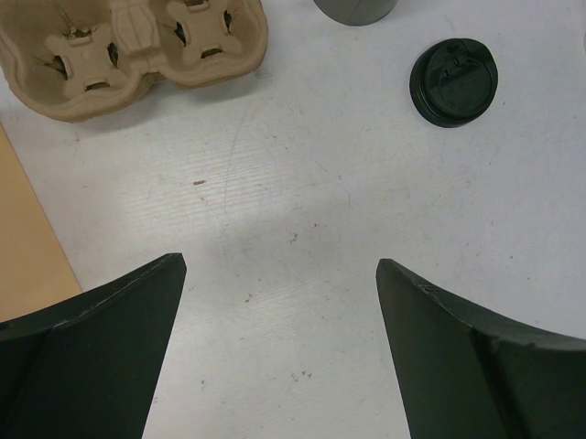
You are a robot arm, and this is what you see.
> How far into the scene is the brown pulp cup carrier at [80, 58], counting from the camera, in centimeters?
approximately 31.9 cm
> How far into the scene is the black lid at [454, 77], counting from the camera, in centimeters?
approximately 36.8 cm
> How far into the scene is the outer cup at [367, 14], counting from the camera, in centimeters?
approximately 35.8 cm
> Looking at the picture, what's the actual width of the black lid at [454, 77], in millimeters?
approximately 91 mm
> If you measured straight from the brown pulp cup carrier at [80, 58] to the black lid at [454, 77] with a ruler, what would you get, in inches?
approximately 14.2 in
